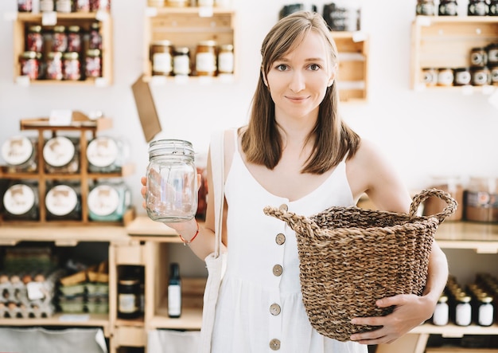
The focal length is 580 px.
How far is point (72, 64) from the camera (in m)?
2.812
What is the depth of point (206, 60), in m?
2.756
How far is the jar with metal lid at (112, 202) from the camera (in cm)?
278.9
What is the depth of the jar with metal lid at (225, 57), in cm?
275.8
